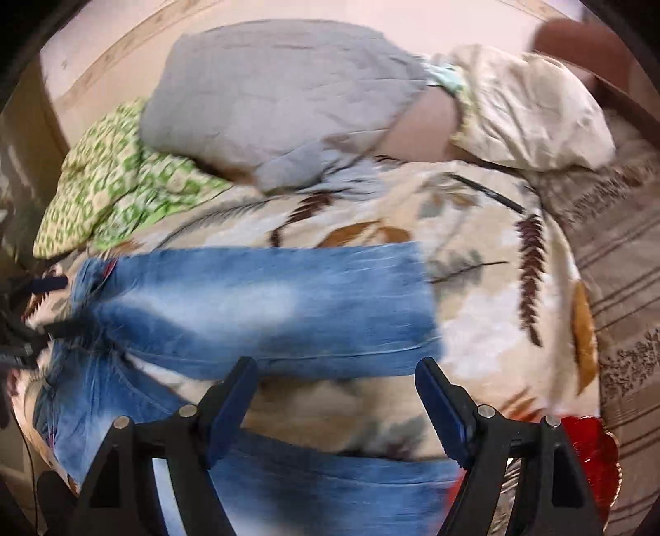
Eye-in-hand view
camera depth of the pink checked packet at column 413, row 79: not found
the leaf-print bedspread at column 474, row 330 depth (from camera): 9in
